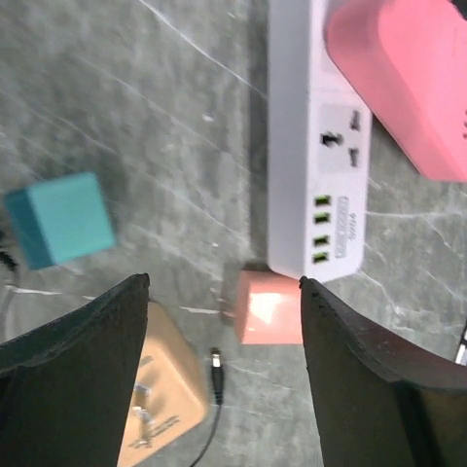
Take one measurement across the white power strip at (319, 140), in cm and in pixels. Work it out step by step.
Actual size ≈ 5.7 cm
Opposite edges: (269, 140), (369, 140)
Apparent size = 369 − 269 = 100 px
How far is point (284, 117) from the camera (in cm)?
21.8
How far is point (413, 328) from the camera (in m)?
0.310
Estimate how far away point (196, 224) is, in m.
0.253
